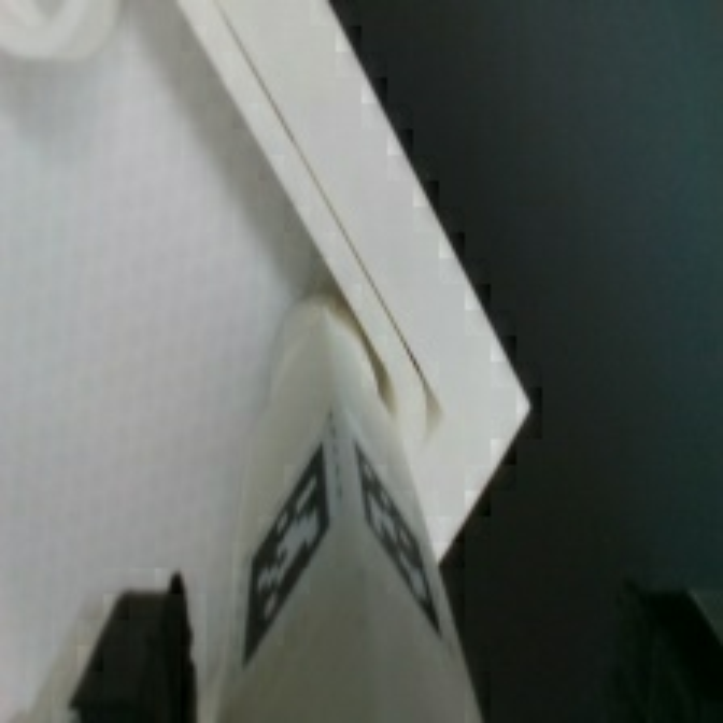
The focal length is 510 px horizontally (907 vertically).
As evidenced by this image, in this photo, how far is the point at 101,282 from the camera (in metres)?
0.160

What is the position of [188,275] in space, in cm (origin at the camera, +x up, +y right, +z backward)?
(1.4, -5.7, -16.4)

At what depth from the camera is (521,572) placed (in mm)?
203

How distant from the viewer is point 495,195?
0.177m

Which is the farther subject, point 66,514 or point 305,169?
point 66,514

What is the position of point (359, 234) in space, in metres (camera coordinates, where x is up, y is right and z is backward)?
(0.020, -0.002, -0.145)

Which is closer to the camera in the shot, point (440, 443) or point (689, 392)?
point (440, 443)

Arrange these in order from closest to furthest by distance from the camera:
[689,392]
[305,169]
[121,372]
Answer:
1. [305,169]
2. [121,372]
3. [689,392]

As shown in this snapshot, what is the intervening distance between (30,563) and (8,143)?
77mm

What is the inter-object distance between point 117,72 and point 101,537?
8.6 centimetres

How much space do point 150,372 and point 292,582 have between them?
10.2cm

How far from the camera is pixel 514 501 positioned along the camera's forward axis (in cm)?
19.7

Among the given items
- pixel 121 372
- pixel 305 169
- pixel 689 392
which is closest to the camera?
pixel 305 169

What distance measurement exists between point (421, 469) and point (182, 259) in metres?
0.085

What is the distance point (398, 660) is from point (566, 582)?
162mm

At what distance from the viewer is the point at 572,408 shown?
0.195m

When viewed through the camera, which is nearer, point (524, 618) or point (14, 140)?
point (14, 140)

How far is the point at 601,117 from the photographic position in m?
0.179

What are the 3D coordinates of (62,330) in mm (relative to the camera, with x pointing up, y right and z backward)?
(4, -95, -161)

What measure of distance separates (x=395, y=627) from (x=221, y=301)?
0.370 feet

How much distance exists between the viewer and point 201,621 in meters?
0.183

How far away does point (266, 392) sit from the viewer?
174mm

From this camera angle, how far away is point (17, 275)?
0.156 m
